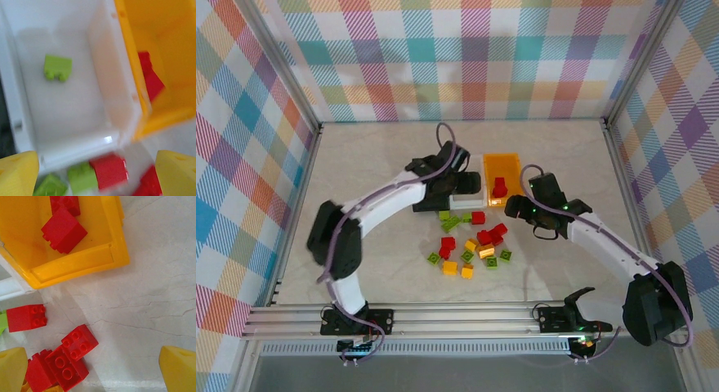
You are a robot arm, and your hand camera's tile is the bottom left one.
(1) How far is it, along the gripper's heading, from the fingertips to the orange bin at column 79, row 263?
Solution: About 97 mm
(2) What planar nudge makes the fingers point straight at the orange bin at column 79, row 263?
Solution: Left by 13 mm, up by 27 mm
